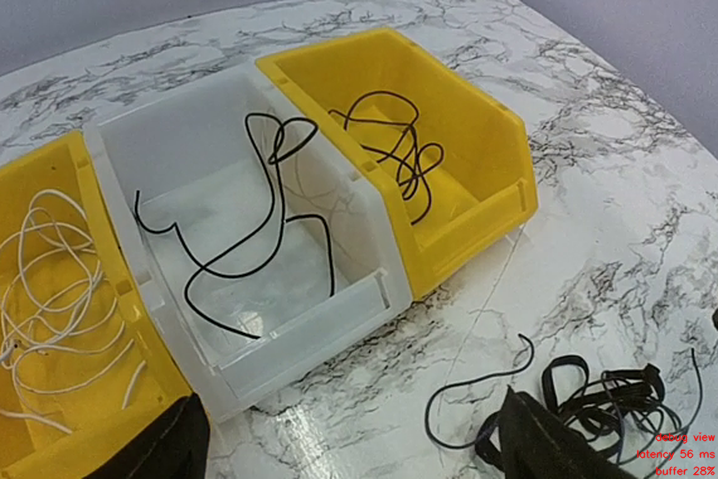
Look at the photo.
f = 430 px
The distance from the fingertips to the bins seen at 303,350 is 4.1 inches.
